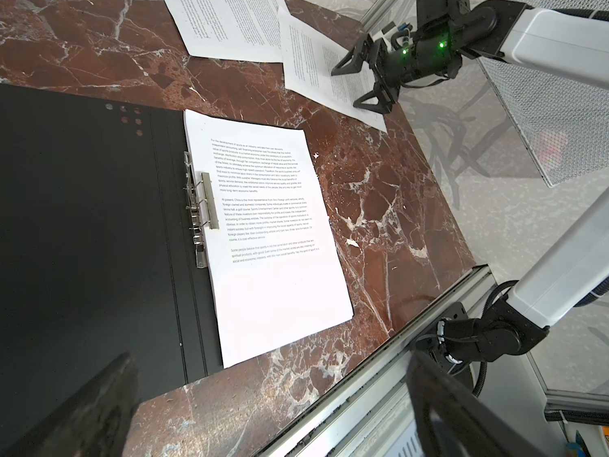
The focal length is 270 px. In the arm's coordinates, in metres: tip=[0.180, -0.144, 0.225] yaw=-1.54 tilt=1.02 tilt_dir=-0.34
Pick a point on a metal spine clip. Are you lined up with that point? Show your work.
Metal spine clip: at (201, 208)
Where the gripper would land if lowered vertically: (152, 360)
Offset right in the picture: about 0.027 m
Offset up in the picture: about 0.151 m
Picture right, in the arm's axes = (cos(yaw), sin(yaw)) = (cos(-1.54), sin(-1.54)) = (0.031, -1.000)
Picture up, in the arm's axes = (-sin(yaw), cos(yaw)) = (1.000, 0.031)
Move = offset right * picture right + offset up * picture up = 0.027 * (0.031, -1.000) + 0.151 * (1.000, 0.031) = (0.152, -0.022) m
Goal = tip + move = (0.180, -0.144) + (0.152, -0.022) = (0.332, -0.166) m
Distance to move = sqrt(0.152^2 + (-0.022)^2) = 0.154 m
Lined up (within 0.02 m)? 0.154 >= 0.02, so no
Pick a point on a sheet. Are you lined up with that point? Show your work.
Sheet: at (277, 275)
Where the gripper would land if lowered vertically: (152, 360)
Offset right in the picture: about 0.139 m
Offset up in the picture: about 0.093 m
Picture right, in the arm's axes = (cos(yaw), sin(yaw)) = (cos(-1.54), sin(-1.54)) = (0.031, -1.000)
Picture up, in the arm's axes = (-sin(yaw), cos(yaw)) = (1.000, 0.031)
Move = offset right * picture right + offset up * picture up = 0.139 * (0.031, -1.000) + 0.093 * (1.000, 0.031) = (0.097, -0.136) m
Goal = tip + move = (0.180, -0.144) + (0.097, -0.136) = (0.277, -0.280) m
Distance to move = sqrt(0.097^2 + (-0.136)^2) = 0.167 m
Lined up (within 0.02 m)? 0.167 >= 0.02, so no
